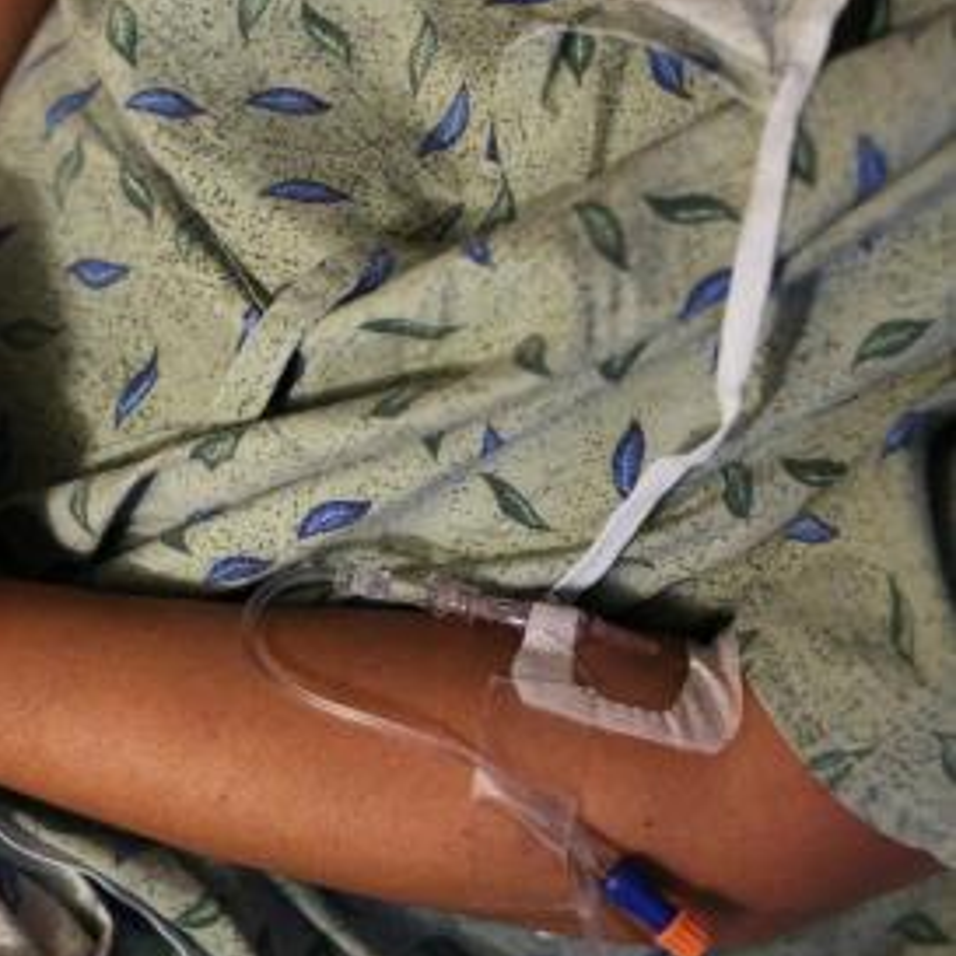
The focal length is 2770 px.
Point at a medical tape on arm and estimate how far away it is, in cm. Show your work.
Location: (604, 712)
Opposite edges: (513, 660), (740, 716)
Size in pixels = sqrt((740 - 513)**2 + (716 - 660)**2) = 234 px
Physical size ~ 6.3 cm
Depth = focal length * physical size / size in pixels = 2770 * 6.3 / 234 = 74.6 cm
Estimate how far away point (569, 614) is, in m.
0.754
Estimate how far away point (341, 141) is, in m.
0.784
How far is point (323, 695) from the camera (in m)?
0.764
